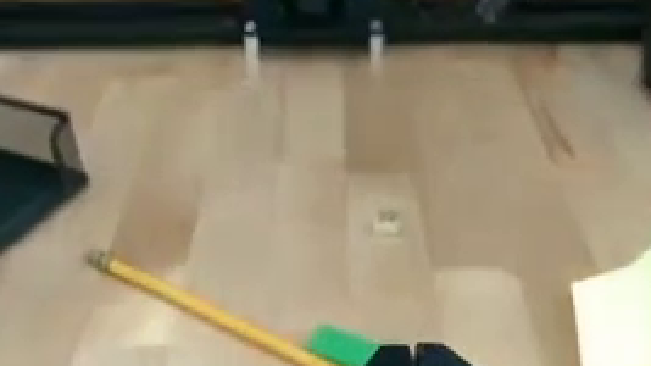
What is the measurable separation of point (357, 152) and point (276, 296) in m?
0.156

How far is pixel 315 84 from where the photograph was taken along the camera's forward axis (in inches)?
25.09

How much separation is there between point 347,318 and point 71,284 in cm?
15.5

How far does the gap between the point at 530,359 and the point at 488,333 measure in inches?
1.02

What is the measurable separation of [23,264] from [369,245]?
0.656 feet

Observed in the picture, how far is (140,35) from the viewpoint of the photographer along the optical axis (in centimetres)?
69.5

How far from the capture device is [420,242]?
0.465 metres

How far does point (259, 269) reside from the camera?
1.470 feet

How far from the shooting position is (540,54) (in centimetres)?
67.6

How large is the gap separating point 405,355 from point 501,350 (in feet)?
1.017

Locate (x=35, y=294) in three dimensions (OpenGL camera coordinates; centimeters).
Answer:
(-15.9, -6.1, -43.2)

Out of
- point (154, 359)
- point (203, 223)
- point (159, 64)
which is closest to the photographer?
point (154, 359)

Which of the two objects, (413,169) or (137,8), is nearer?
(413,169)

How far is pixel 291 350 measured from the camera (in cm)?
38.9

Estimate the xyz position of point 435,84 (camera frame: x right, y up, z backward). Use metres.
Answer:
(0.087, 0.078, -0.635)

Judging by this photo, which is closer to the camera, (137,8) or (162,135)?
(162,135)

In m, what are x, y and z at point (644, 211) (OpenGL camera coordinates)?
(0.199, -0.018, -0.488)

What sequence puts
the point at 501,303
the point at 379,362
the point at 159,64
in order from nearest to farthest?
the point at 379,362 < the point at 501,303 < the point at 159,64

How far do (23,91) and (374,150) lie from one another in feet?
0.947

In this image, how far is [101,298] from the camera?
428 millimetres

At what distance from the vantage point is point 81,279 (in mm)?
442

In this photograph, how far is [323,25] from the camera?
2.234 ft
